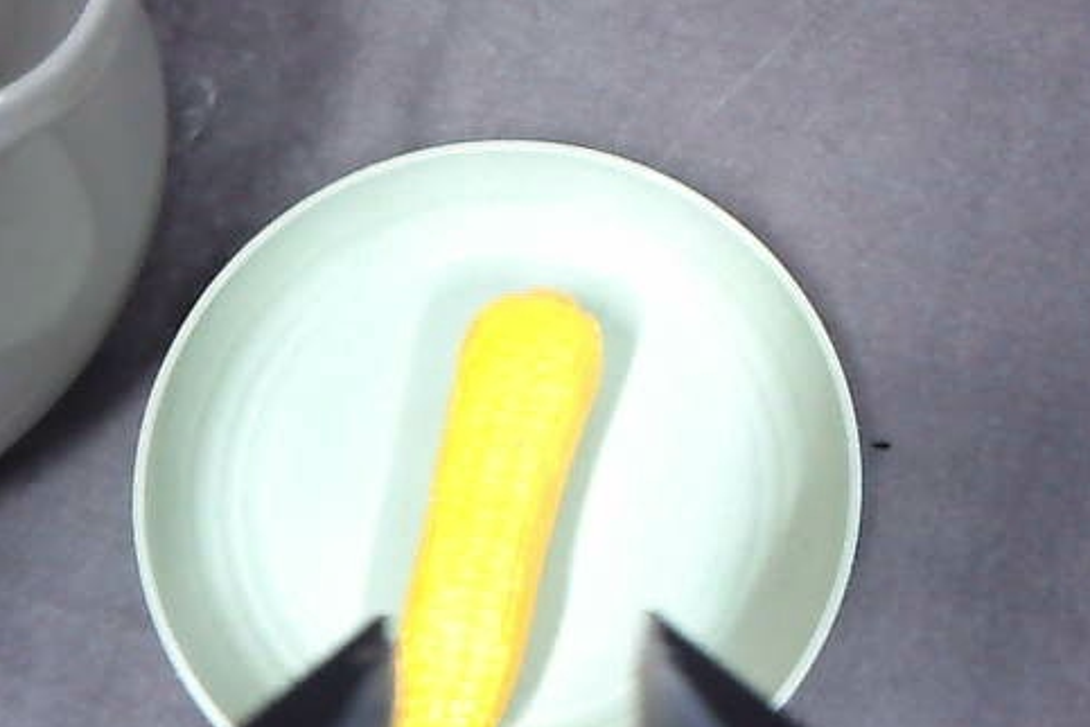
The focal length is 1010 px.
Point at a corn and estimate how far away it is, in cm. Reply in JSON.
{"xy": [502, 527], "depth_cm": 26.0}
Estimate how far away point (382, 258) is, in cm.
31.4
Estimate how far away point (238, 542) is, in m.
0.30
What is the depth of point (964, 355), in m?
0.30
